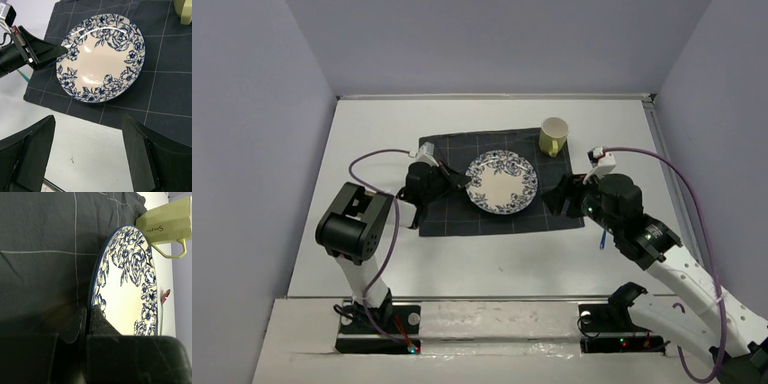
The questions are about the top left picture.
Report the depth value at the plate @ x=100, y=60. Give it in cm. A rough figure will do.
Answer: 38 centimeters
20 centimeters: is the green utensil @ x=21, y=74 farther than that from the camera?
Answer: Yes
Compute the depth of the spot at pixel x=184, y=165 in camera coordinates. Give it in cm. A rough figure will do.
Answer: 5 centimeters
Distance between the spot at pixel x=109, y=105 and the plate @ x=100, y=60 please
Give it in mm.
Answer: 110 millimeters
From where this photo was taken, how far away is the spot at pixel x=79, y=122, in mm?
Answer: 396 millimeters
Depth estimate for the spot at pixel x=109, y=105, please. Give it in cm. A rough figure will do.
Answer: 37 centimeters
